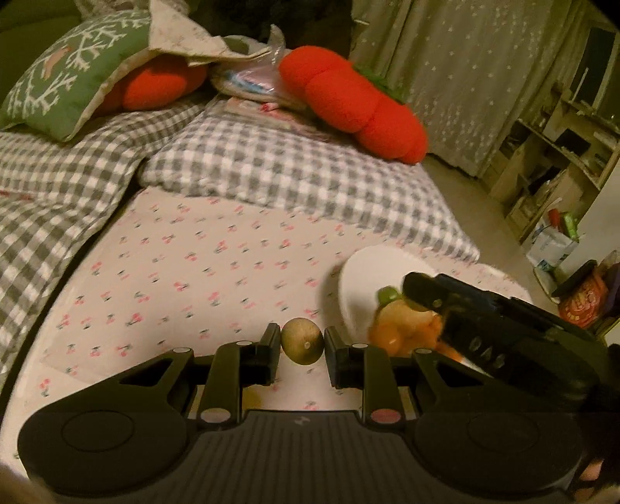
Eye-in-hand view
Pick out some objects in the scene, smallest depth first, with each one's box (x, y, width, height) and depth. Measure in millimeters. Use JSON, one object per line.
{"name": "green fruit", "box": [281, 318, 43, 47], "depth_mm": 136}
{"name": "orange fruit", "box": [369, 323, 34, 34], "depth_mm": 259}
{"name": "orange fruit", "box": [375, 299, 60, 35], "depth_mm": 286}
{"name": "green fruit", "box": [377, 286, 24, 22], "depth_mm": 325}
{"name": "white plate", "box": [339, 245, 98, 98], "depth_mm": 342}
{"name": "gray checkered cushion", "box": [141, 111, 338, 150], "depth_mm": 388}
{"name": "red plush pillow", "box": [95, 54, 112, 62], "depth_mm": 411}
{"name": "red plush pillow", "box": [279, 46, 149, 118], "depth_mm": 425}
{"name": "clear plastic bag", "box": [210, 25, 96, 85], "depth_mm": 517}

